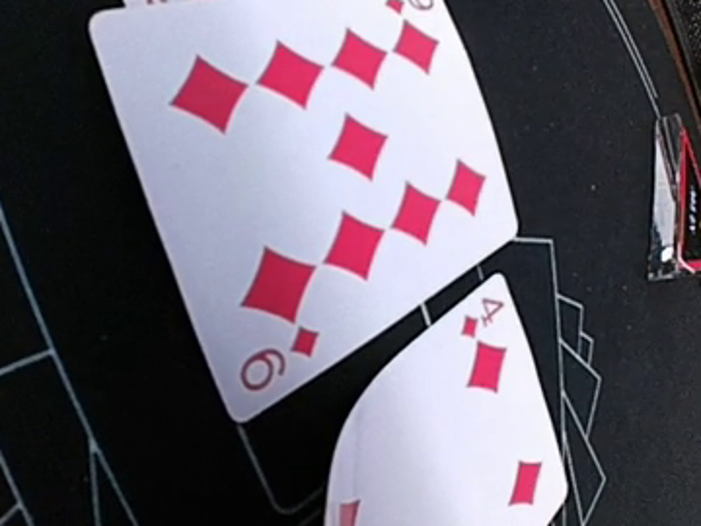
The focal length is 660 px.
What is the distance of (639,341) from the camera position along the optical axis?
0.192m

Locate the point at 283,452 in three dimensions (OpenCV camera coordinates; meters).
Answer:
(-0.010, 0.029, 0.098)

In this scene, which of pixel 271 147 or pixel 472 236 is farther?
pixel 472 236

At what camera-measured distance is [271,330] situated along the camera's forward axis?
3.90 inches

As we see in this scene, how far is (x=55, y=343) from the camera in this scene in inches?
3.00

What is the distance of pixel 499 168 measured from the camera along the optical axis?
145 mm

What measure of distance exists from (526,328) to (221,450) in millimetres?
82

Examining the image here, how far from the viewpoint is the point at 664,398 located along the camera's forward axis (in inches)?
8.00

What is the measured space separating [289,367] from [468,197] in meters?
0.057

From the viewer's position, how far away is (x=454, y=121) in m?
0.136

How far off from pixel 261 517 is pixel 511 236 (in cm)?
8.4

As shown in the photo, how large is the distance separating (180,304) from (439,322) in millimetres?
55

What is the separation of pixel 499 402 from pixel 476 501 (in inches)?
0.85

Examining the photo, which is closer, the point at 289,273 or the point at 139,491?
the point at 139,491

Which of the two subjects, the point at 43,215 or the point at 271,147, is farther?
the point at 271,147

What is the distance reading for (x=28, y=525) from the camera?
7.0cm

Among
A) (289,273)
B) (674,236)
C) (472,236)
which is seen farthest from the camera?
(674,236)

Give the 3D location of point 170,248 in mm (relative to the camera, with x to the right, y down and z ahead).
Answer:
(-25, -2, 89)

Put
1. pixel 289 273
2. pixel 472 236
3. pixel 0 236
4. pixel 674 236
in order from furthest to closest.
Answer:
1. pixel 674 236
2. pixel 472 236
3. pixel 289 273
4. pixel 0 236

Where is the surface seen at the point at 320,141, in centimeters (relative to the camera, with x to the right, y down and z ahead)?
(-0.5, -2.0, 11.0)

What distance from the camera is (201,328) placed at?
0.091 m

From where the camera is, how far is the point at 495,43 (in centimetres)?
15.4

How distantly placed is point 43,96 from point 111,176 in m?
0.014
